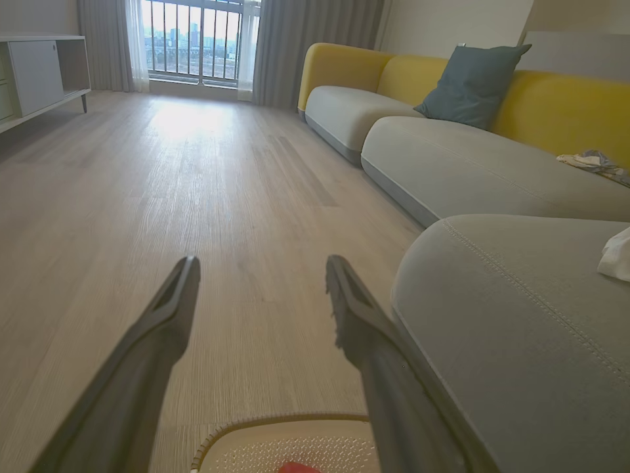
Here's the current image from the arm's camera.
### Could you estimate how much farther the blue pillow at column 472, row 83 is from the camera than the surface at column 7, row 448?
1.27 metres more distance.

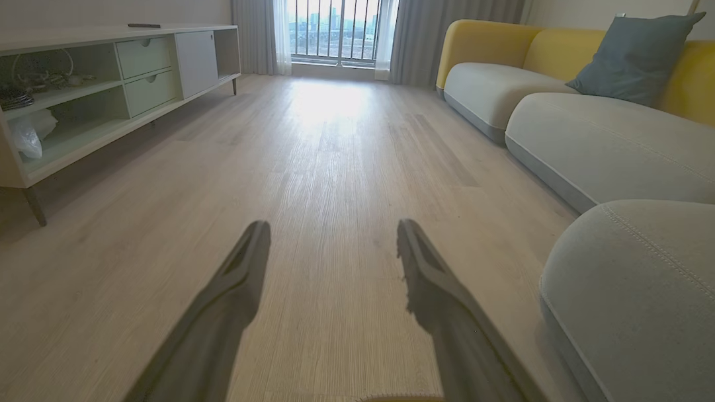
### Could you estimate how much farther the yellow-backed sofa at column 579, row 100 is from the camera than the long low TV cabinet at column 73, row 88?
0.40 metres more distance.

